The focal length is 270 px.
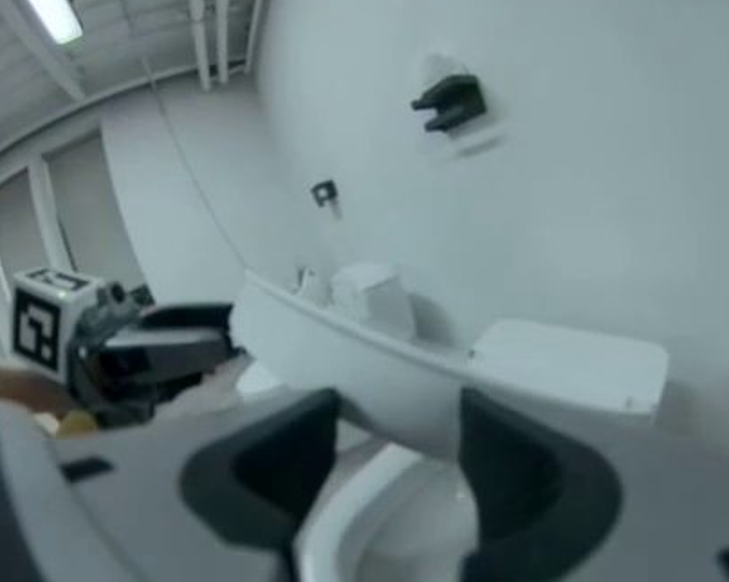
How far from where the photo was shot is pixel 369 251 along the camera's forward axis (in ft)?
4.991

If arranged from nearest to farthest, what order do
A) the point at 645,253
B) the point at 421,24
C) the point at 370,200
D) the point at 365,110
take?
the point at 645,253
the point at 421,24
the point at 365,110
the point at 370,200

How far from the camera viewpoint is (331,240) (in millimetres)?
2059

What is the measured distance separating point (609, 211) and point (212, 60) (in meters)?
3.187

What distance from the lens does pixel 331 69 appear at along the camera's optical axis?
1009 millimetres

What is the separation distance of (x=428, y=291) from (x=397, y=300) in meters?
0.211

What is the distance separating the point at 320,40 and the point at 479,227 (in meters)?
1.162

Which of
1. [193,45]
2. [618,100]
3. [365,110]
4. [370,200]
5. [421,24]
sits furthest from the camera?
[193,45]

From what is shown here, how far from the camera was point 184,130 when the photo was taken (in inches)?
81.13

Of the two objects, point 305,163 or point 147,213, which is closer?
point 305,163

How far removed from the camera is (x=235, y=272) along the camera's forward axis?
2429mm

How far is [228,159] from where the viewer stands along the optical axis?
7.397 ft

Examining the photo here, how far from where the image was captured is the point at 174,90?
1.941 metres

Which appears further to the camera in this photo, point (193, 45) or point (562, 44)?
point (193, 45)

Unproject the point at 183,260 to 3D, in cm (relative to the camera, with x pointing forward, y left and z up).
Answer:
(223.0, 163.4, 23.9)

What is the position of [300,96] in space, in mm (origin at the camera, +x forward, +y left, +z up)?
(1415, 425, 1184)

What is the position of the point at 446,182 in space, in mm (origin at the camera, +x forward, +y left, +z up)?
(774, -253, 336)

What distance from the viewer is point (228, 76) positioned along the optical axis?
2.056 metres

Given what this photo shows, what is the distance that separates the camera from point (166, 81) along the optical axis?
189.4 centimetres

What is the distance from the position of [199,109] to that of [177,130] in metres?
0.293

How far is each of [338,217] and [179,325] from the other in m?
1.547

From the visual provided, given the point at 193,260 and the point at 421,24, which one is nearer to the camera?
the point at 421,24

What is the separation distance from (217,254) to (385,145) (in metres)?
2.012
